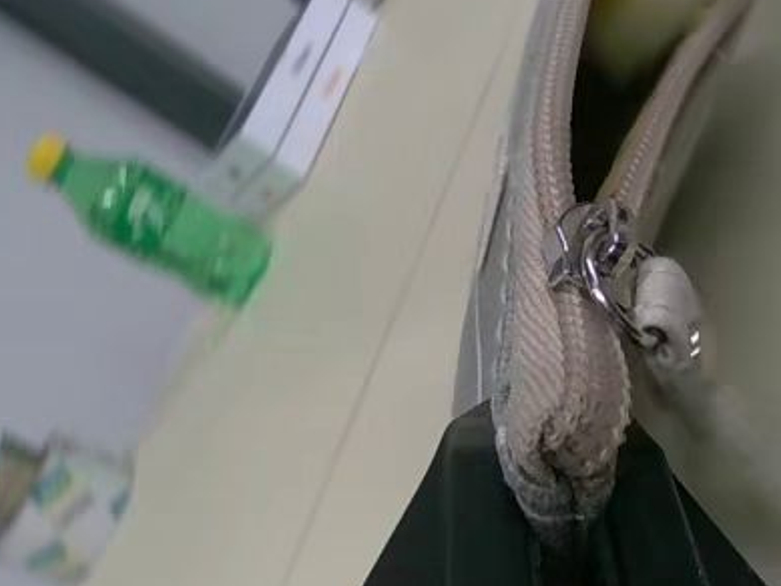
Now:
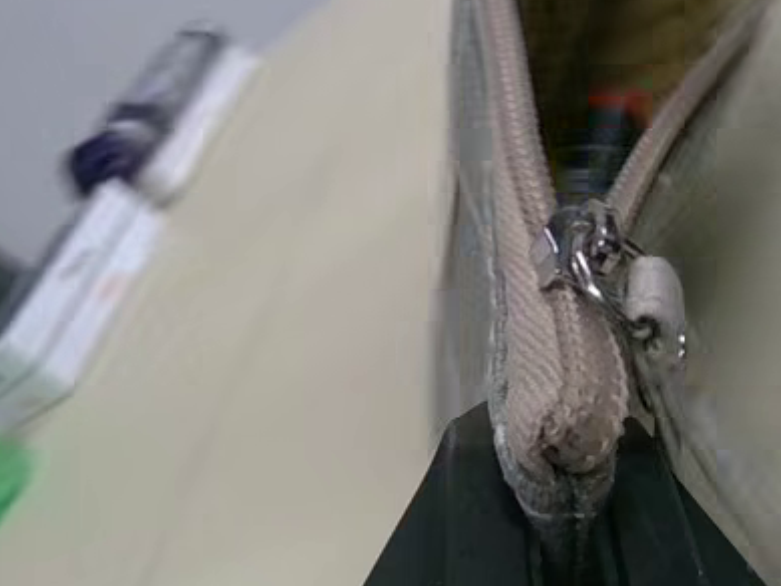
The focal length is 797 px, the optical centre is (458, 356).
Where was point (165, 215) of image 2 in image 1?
[379, 12]
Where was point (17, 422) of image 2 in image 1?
[255, 215]
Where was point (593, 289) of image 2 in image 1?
moved
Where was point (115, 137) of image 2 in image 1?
out of view
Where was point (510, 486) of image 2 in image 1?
on the gripper
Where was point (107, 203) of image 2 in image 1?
[325, 0]
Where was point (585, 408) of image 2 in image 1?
moved
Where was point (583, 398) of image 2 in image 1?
moved
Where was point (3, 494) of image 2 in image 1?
[252, 272]
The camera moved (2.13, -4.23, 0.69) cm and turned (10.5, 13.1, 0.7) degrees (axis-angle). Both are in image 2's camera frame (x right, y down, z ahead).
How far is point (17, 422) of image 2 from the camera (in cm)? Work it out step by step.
Same point in image 1: (255, 215)
Lens distortion: small
With the camera's turn undone = (255, 215) rotated by (-10.5, -13.1, -0.7) degrees = (49, 361)
Disparity in y = 361 - 422 = -61 px
Pixels from centre = 361 - 356 = 5 px
Depth = (focal length * move down - pixels from centre * move ahead) / disparity = (797 * (-4.23) - 5 * 0.69) / (-61) = (-3371.31 - 3.45) / (-61) = -3374.76 / (-61) = 55.3 cm
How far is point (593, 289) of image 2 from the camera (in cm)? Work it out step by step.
Same point in image 1: it moved, so can't triangulate
Depth by eye ≈ 7.4 cm
